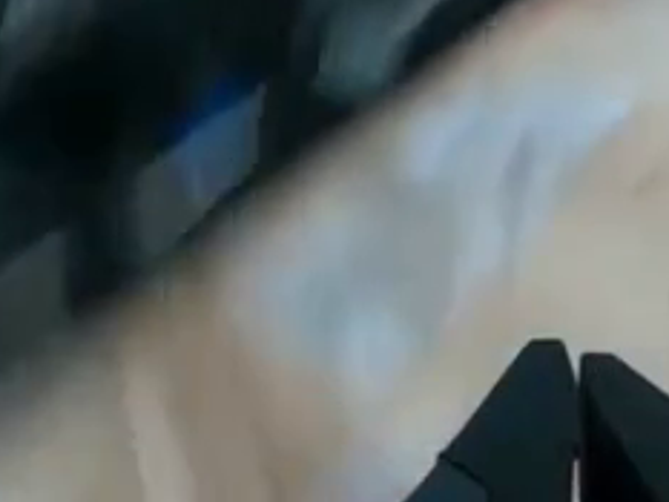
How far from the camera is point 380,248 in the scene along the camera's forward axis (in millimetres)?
421

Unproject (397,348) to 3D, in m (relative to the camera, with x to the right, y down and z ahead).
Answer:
(0.024, 0.036, 0.345)

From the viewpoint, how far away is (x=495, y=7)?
1.903 feet

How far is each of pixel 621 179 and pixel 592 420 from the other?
270mm

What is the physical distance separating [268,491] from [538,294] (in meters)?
0.114

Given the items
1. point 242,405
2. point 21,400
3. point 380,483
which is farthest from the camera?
point 21,400

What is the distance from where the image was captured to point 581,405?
0.087 metres

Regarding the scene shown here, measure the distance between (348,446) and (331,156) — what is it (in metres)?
0.270

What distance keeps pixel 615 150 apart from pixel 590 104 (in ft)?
0.160

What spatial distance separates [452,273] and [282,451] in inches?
3.60

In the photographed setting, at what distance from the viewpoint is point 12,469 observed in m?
0.490

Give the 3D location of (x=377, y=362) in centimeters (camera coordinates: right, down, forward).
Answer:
(1.7, 4.1, 34.8)

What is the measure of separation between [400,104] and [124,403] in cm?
22.8

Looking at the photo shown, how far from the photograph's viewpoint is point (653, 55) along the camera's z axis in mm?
398

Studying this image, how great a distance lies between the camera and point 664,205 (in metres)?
0.306

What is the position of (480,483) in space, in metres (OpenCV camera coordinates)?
(0.011, 0.018, 0.070)

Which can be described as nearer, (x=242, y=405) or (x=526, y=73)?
(x=242, y=405)

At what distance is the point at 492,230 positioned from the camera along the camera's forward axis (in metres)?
0.368

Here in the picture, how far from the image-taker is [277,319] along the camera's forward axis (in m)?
0.432

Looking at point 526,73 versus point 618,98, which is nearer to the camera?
point 618,98

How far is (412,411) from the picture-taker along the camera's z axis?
310 mm

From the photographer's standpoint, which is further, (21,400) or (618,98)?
(21,400)

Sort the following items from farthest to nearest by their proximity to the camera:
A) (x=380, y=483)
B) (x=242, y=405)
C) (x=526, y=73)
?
(x=526, y=73) → (x=242, y=405) → (x=380, y=483)
